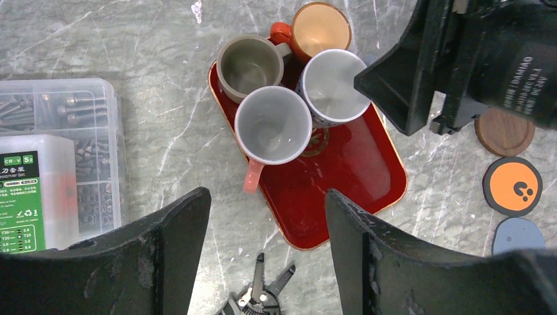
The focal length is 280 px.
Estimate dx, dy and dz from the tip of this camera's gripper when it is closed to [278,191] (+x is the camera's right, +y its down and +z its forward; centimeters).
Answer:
(0.7, 2.0, 18.6)

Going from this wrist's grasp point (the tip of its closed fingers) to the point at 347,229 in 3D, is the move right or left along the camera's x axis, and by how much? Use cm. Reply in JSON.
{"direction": "right", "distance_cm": 3.1}

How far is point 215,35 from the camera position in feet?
1.103

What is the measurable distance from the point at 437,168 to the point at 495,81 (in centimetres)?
24.1

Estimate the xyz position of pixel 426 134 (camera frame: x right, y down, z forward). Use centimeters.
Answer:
(19.6, -3.3, 37.1)

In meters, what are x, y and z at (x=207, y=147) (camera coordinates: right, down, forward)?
(-0.081, -0.013, 0.328)

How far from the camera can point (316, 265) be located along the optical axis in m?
0.339

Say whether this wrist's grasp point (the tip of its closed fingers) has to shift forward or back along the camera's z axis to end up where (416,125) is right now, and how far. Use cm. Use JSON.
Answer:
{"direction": "forward", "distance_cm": 5.2}

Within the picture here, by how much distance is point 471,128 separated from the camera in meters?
0.381

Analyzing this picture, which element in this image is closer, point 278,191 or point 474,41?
point 474,41

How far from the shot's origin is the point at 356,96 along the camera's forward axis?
27.7cm

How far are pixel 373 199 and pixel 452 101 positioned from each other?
202mm

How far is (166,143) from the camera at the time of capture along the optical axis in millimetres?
321

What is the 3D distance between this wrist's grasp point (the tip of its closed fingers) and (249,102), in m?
0.123

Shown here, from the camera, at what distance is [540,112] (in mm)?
144

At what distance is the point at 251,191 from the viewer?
267mm

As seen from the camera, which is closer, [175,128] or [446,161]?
[175,128]

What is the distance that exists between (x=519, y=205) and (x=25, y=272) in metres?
0.505

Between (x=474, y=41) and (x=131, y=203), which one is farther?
(x=131, y=203)

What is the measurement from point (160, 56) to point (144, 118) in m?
0.075

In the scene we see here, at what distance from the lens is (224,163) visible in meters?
0.330

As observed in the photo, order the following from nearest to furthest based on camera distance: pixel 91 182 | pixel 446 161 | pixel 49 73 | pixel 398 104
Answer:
pixel 398 104
pixel 91 182
pixel 49 73
pixel 446 161

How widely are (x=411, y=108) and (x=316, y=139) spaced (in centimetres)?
16.1

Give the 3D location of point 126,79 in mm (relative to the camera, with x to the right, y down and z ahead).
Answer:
(-171, -91, 318)

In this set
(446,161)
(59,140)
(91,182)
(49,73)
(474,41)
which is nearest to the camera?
(474,41)

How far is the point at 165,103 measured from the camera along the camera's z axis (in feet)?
1.060

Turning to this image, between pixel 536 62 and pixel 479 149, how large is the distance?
0.287 metres
